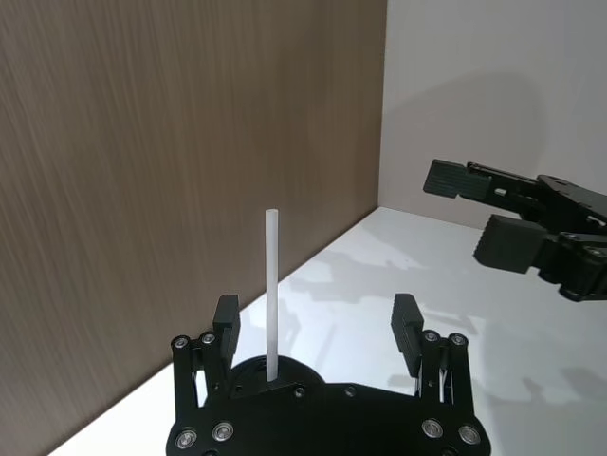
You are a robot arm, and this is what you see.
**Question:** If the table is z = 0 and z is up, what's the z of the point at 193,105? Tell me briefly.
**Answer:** It's 25.0cm up.

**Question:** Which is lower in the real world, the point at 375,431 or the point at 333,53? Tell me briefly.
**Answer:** The point at 375,431 is lower.

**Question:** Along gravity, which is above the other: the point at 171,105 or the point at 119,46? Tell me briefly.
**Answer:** It's the point at 119,46.

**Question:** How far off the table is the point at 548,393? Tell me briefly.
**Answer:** It's 0.0cm up.

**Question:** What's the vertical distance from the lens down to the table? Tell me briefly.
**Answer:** The camera is at 30.0cm.

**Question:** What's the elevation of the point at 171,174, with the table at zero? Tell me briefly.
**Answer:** Its height is 18.9cm.

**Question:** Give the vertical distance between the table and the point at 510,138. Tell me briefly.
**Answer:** It's 17.8cm up.

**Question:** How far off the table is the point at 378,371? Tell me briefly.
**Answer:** It's 0.0cm up.

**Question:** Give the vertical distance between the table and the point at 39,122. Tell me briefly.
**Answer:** Its height is 25.2cm.

